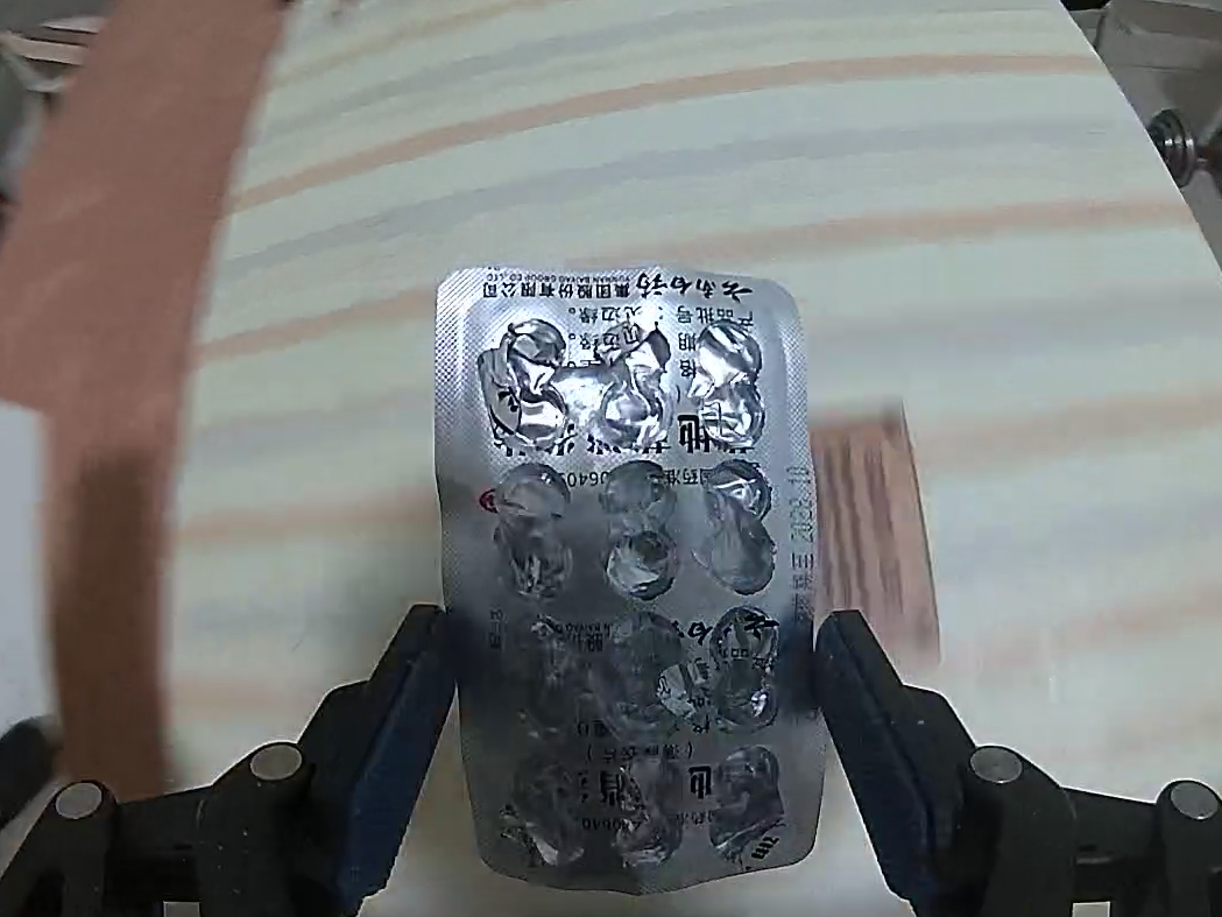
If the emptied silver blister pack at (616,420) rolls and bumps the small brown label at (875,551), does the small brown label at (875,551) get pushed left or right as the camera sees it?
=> Right
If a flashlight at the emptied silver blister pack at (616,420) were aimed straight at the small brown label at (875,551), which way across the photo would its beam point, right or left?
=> Right
